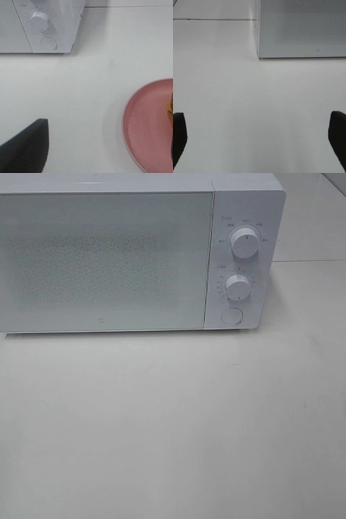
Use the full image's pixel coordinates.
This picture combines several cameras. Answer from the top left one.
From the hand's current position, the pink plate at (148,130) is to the right.
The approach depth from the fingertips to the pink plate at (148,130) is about 9 inches.
